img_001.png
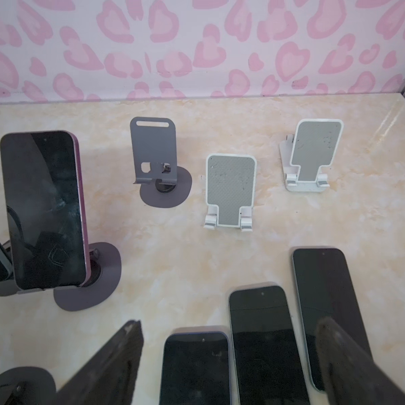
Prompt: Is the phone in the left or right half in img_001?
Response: Right.

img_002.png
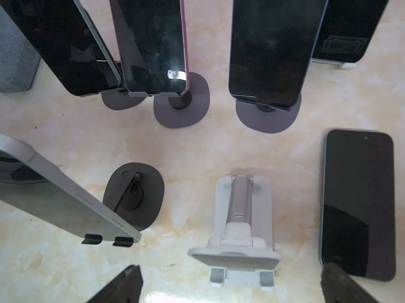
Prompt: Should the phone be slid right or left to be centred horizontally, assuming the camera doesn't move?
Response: Left.

